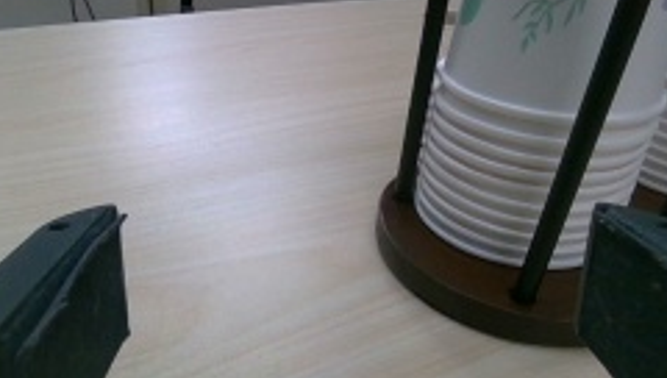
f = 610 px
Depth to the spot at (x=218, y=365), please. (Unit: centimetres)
17.2
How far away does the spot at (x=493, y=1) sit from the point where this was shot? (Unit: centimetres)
17.8
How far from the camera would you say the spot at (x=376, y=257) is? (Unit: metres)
0.224
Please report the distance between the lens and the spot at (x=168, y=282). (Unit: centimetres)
20.2
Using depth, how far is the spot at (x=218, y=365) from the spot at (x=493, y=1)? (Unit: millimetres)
132
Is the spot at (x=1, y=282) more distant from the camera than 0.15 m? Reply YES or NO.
NO
